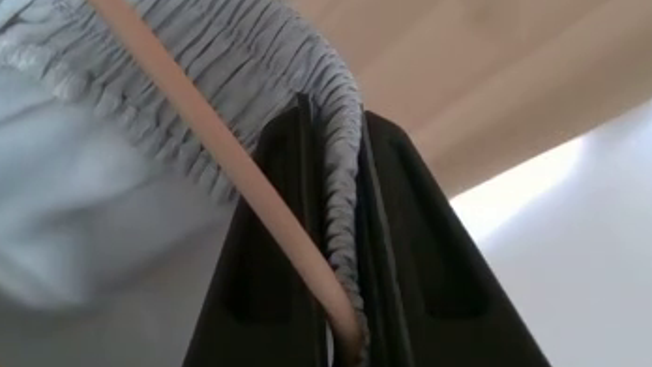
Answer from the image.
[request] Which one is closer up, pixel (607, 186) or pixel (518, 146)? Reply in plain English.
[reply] Looking at pixel (607, 186) and pixel (518, 146), the camera sits closer to pixel (607, 186).
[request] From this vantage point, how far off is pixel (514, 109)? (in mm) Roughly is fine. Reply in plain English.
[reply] In camera coordinates, pixel (514, 109) has a depth of 1074 millimeters.
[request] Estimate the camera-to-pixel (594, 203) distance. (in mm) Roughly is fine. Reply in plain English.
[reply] The z-distance from the camera to pixel (594, 203) is 1005 millimeters.
